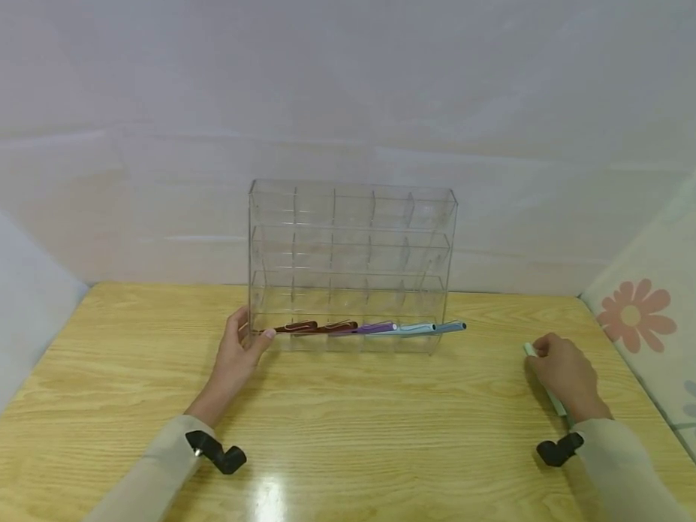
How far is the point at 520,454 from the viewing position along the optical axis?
19.85 inches

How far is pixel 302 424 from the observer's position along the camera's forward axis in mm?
513

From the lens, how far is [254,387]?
0.54m

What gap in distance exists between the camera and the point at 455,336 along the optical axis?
644 millimetres

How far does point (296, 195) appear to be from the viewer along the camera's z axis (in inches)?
21.29

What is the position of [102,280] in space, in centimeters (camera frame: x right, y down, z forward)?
(-45.6, 4.0, 65.9)

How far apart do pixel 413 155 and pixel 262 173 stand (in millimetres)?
221

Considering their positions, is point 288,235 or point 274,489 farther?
point 288,235

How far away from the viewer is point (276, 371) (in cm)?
56.6

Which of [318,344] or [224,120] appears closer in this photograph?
[224,120]

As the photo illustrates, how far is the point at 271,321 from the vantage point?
2.088ft

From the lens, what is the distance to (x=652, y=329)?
60.3cm

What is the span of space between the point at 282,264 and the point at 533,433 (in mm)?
495

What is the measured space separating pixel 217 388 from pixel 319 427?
0.520 ft

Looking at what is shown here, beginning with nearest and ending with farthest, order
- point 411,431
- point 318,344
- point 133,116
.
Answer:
point 133,116 < point 411,431 < point 318,344

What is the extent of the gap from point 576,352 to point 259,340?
1.568ft

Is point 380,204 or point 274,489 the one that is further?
point 380,204

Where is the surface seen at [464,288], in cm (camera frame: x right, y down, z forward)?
(23.5, 6.1, 71.9)

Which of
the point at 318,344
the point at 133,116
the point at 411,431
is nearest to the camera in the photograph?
the point at 133,116

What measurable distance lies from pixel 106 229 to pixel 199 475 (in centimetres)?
42.0

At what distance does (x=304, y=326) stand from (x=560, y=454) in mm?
386

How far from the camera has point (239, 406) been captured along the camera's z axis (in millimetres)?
523

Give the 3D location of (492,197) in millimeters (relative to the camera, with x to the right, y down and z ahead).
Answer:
(233, -113, 578)
